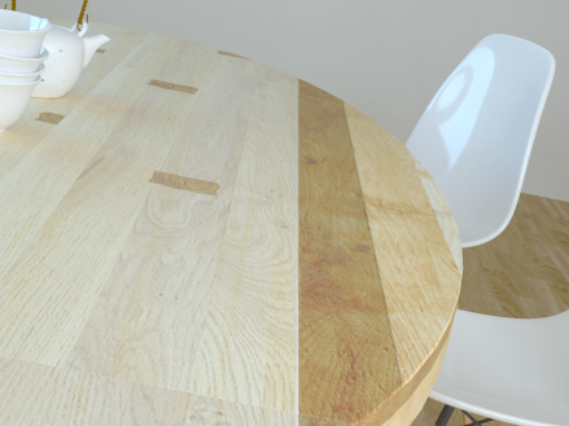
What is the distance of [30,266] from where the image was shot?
3.80 feet

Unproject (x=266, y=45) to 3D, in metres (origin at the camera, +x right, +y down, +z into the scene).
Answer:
(-0.08, -0.73, 5.02)

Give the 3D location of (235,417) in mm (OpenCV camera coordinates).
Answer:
(-39, 159, 942)

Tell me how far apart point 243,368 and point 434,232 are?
60cm

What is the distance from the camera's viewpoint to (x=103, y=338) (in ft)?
3.38

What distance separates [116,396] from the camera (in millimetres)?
934

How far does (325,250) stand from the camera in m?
1.39

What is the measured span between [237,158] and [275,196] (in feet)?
0.58

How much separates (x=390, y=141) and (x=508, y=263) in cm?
212

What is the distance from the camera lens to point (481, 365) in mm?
1917

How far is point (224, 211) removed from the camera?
146 cm

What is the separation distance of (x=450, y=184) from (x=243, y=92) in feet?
2.24

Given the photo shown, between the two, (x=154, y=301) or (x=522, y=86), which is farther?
(x=522, y=86)

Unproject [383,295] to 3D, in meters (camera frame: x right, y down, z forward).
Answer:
(0.11, 0.09, 1.28)

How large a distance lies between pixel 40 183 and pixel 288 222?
313 mm

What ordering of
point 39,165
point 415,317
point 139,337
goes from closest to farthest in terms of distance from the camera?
point 139,337, point 415,317, point 39,165

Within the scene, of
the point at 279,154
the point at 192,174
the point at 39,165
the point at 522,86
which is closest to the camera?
the point at 39,165

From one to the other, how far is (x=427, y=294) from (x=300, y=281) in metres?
0.15

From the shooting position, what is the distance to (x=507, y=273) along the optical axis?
3974mm

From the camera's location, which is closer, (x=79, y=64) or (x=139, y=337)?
(x=139, y=337)

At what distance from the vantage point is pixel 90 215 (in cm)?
134

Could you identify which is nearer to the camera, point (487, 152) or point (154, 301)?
point (154, 301)

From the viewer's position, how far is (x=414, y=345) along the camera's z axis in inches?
45.9
